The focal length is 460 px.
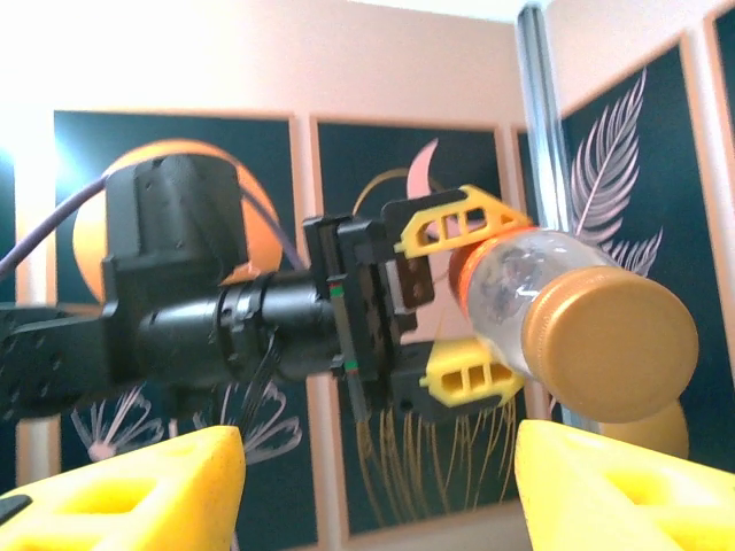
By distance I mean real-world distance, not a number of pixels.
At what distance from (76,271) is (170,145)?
0.207 m

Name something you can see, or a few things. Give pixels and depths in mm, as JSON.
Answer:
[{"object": "gold-capped bottle", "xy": [574, 310], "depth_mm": 120}]

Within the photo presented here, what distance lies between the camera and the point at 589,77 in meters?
0.703

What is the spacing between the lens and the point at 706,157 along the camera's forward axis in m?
0.539

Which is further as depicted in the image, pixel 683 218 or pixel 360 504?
pixel 360 504

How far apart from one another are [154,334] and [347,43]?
2.099 ft

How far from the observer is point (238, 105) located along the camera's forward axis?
2.151 ft

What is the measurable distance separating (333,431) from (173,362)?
0.448 m

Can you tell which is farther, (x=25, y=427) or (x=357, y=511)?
(x=357, y=511)

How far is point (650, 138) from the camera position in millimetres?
608

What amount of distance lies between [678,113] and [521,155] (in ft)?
0.813

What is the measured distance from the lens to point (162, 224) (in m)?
0.232

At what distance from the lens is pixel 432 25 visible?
77.0 centimetres

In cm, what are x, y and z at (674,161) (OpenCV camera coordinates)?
(39.5, -15.3, 57.7)

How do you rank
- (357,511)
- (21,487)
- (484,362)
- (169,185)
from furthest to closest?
(357,511) → (21,487) → (169,185) → (484,362)

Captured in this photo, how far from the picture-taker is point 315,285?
0.217 meters

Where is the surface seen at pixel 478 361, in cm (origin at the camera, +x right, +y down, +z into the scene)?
(4.8, 3.5, 19.8)

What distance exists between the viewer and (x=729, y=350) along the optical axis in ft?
1.724
